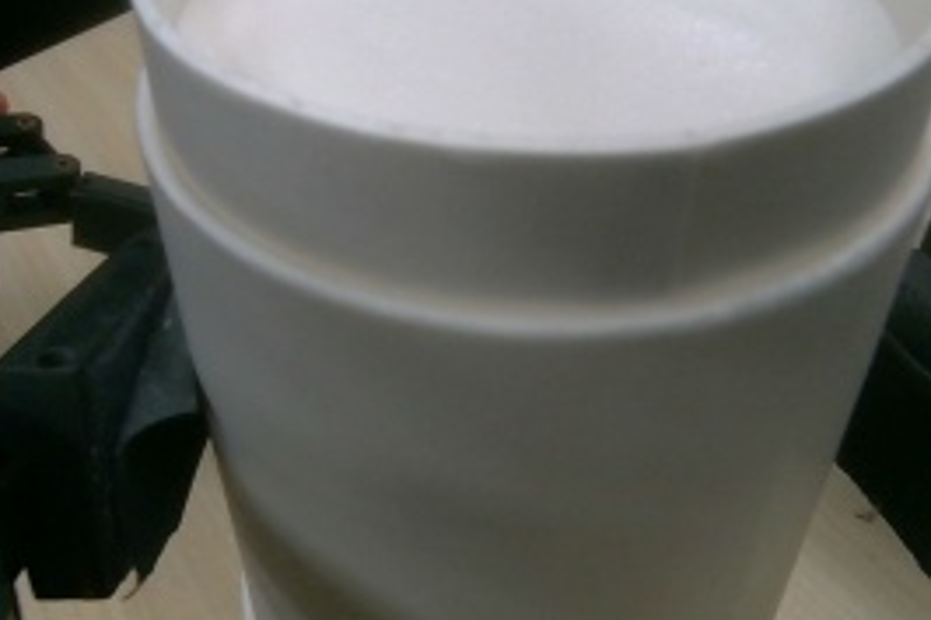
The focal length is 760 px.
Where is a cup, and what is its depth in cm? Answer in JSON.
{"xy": [533, 302], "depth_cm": 4.5}
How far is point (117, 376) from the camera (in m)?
0.067
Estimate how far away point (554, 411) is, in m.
0.049
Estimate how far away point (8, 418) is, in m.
0.063
